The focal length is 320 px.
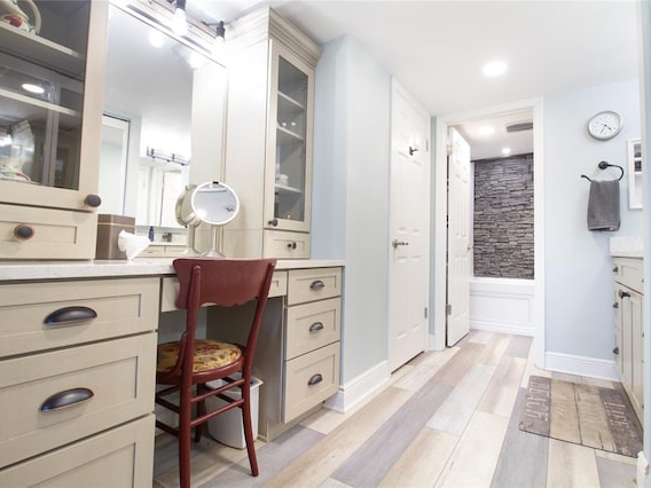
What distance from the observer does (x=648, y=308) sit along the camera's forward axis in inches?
46.7

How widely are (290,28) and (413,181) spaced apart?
1.53m

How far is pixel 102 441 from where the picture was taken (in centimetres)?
91

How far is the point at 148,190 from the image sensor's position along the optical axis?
1.65m

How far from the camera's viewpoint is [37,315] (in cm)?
81

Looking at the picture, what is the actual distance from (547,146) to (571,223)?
69cm

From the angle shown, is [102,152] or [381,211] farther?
[381,211]

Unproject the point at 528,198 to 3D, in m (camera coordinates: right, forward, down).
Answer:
(2.80, 4.35, -0.62)

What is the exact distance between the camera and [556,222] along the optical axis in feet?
8.64

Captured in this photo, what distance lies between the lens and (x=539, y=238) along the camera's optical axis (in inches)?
106

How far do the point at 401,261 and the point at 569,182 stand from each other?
153cm

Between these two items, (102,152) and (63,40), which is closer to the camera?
(63,40)

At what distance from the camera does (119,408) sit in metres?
0.95

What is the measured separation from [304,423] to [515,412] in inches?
48.3

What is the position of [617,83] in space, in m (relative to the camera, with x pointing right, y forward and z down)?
(2.29, 2.46, -1.26)

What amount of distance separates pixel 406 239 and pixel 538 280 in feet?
3.86

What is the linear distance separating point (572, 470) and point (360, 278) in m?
1.33

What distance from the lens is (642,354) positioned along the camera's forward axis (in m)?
1.53

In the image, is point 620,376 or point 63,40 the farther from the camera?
point 620,376

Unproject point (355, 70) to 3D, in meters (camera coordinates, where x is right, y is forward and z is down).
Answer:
(0.20, 2.05, -1.10)

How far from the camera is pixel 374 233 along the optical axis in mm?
2217

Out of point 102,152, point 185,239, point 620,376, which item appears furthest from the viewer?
point 620,376

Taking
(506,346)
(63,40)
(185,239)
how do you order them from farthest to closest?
(506,346) → (185,239) → (63,40)
